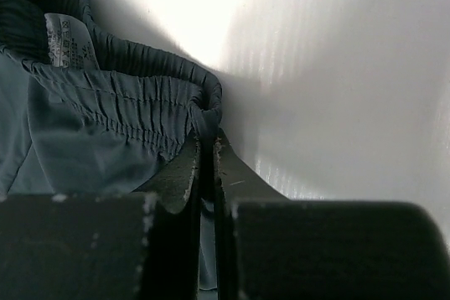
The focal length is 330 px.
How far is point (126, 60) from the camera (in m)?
0.196
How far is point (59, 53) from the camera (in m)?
0.198
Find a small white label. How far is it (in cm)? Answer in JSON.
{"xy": [72, 50], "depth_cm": 19.8}
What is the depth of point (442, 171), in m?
0.128
